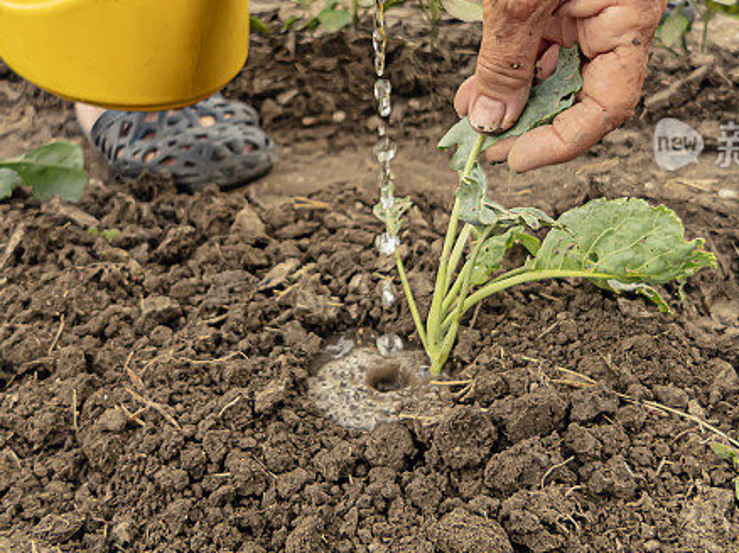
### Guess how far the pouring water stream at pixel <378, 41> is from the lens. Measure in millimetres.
691

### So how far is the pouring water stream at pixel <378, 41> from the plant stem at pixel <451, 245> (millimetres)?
111

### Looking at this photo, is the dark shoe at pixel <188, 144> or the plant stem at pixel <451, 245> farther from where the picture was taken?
dark shoe

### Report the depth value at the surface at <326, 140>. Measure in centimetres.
97.4

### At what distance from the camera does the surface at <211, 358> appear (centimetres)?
70.5

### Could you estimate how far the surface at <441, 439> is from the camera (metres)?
0.641

